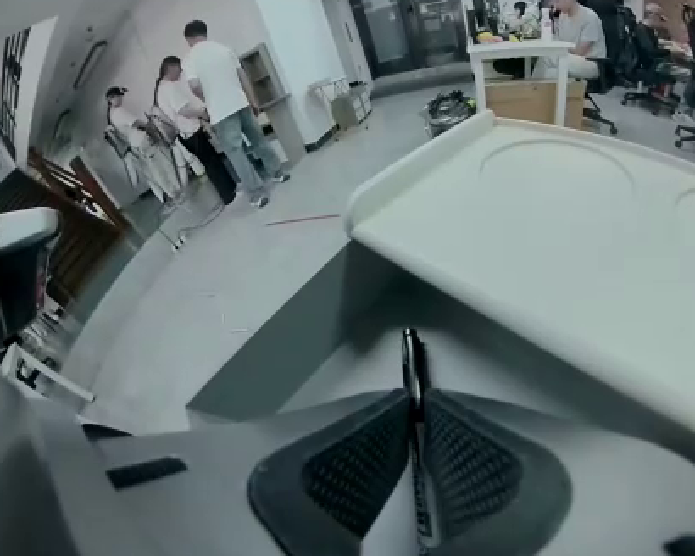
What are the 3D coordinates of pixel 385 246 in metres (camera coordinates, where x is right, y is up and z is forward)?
(0.016, 0.013, 0.107)

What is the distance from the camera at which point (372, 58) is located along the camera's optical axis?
367.2 centimetres

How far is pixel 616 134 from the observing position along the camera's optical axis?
3.607 ft

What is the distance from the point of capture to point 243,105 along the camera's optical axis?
173.7 centimetres

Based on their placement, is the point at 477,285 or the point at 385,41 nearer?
the point at 477,285

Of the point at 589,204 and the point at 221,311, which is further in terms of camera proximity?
the point at 221,311

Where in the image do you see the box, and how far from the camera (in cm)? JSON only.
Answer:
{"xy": [629, 261], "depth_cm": 5.3}

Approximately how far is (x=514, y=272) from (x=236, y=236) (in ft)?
7.43

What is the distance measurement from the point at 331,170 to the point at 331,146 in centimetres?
68.3

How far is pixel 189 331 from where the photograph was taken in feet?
5.10

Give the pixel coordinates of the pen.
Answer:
(411, 351)

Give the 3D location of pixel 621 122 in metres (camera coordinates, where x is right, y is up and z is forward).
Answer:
(2.342, 1.414, 1.161)

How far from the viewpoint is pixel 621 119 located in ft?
3.89

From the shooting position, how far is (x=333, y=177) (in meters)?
2.14

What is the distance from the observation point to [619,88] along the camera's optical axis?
1555 mm

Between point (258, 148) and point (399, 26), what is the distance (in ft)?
11.59

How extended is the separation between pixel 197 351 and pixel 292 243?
85.8 cm

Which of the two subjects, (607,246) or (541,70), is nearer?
(607,246)

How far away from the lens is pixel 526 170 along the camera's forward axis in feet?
0.33
